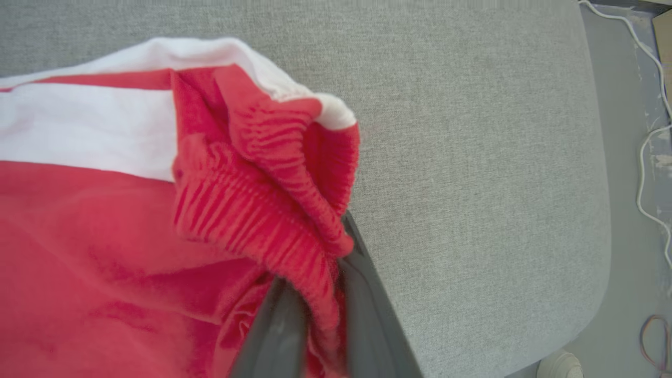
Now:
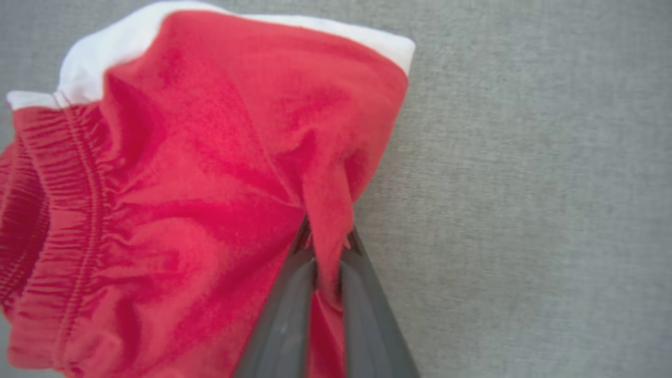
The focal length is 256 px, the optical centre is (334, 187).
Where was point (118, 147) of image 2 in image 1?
out of view
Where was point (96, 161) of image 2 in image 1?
out of view
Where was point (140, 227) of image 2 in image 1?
out of view
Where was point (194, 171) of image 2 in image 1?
out of view
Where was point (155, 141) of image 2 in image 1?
out of view
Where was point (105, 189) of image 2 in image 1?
out of view
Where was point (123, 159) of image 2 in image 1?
out of view
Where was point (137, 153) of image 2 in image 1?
out of view
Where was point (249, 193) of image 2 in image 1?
out of view
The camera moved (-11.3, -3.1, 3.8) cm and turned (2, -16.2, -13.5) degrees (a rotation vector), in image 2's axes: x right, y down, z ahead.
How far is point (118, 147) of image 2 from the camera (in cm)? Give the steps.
Match in image 1: out of view, so can't triangulate
Estimated depth ≈ 12.4 cm
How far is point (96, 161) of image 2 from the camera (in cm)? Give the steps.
Match in image 1: out of view, so can't triangulate
Estimated depth ≈ 12.6 cm
